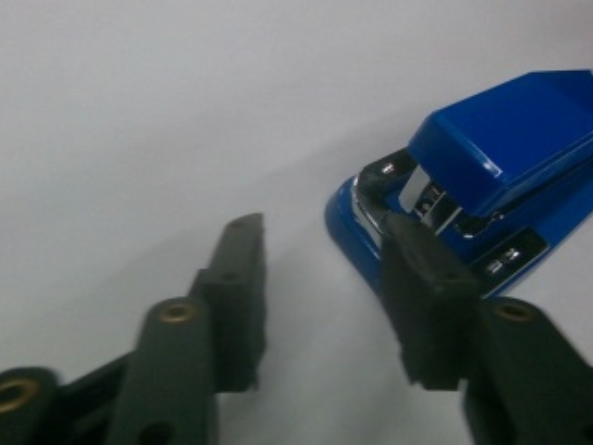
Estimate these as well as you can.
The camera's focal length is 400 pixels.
Looking through the camera, the stapler @ [504, 167] is about 9 cm away.
Looking through the camera, the spot at [469, 158] is about 9 cm away.
The distance of the stapler @ [504, 167] from the spot at [397, 245] is about 3 cm.
The camera is separated from the spot at [523, 191] by 11 cm.
The depth of the spot at [419, 88] is 19 cm.
The distance of the spot at [37, 271] from the spot at [523, 191] is about 13 cm.
